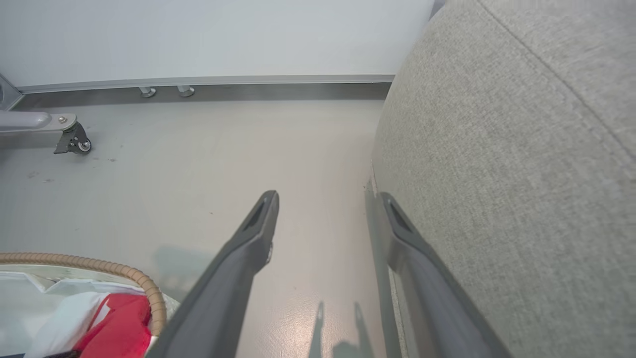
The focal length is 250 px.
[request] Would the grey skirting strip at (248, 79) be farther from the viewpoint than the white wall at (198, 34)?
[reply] Yes
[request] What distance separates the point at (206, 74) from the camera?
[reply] Approximately 20.8in
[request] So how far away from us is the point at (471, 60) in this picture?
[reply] Approximately 6.1in
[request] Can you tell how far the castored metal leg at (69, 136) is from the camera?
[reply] Approximately 18.7in
